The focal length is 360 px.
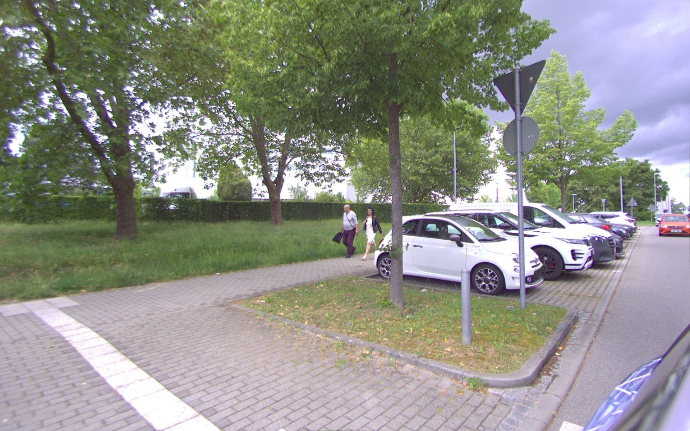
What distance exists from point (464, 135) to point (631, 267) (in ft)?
69.4

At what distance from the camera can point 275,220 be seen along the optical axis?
21.1 meters

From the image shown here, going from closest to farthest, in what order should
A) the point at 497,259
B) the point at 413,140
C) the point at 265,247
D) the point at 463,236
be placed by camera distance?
the point at 497,259
the point at 463,236
the point at 265,247
the point at 413,140

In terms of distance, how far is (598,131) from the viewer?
15669 millimetres

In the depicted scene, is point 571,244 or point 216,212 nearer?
point 571,244

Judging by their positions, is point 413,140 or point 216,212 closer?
point 216,212

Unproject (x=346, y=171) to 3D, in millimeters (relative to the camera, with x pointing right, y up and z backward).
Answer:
(488, 2981, -27398)

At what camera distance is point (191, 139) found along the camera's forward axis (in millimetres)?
24980

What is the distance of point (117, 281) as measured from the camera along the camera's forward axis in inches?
287

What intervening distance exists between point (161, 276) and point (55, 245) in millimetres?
4007

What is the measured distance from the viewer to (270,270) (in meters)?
8.94

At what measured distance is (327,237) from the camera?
582 inches

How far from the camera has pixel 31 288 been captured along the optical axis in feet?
21.2

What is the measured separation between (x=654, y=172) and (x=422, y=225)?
237ft

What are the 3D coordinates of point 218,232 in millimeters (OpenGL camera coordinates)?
(-5206, -880, -15228)

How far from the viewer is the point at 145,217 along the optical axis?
19.7m

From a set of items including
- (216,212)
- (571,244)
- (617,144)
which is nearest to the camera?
(571,244)

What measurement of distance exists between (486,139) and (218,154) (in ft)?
82.6

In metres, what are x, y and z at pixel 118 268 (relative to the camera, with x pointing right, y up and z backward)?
(-5.37, -1.32, -8.62)

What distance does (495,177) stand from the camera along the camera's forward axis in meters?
31.4

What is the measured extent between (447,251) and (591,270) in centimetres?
468

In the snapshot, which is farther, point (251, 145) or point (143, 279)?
point (251, 145)

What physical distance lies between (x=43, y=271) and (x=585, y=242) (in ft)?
39.4
